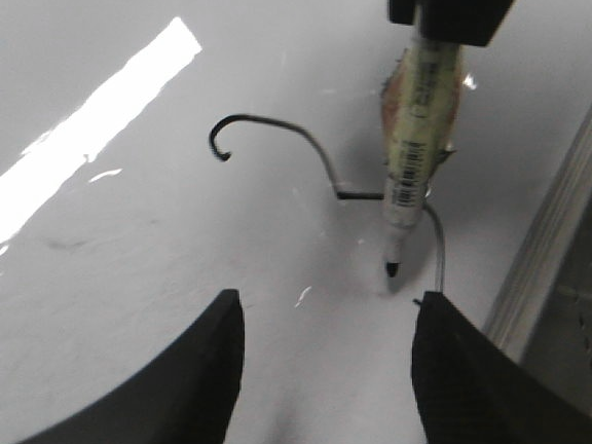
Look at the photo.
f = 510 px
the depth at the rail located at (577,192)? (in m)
0.238 m
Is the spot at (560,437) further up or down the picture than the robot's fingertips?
down
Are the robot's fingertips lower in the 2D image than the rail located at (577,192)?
yes
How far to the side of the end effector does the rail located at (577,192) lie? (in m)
right by 0.118 m
